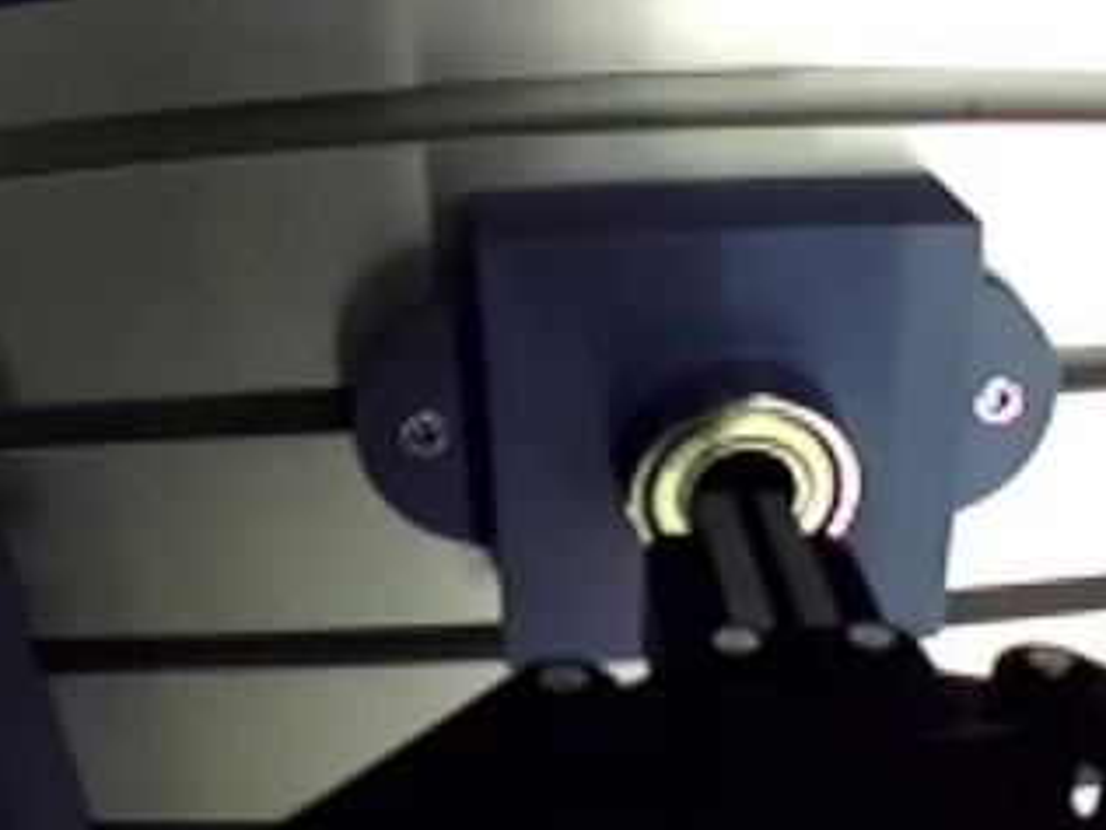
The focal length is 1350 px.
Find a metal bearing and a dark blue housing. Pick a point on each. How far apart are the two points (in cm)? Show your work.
Metal bearing: pixel (701, 436), depth ~ 19.2 cm
Dark blue housing: pixel (708, 306), depth ~ 19.2 cm
Difference in the image plane ~ 1.9 cm
Depth difference = 19.2 - 19.2 = 0.0 cm
Distance = sqrt(difference in the image plane**2 + depth difference**2) = sqrt(1.9**2 + 0.0**2) = 1.9 cm
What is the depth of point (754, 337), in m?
0.194
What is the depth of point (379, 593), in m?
0.244
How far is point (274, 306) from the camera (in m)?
0.218
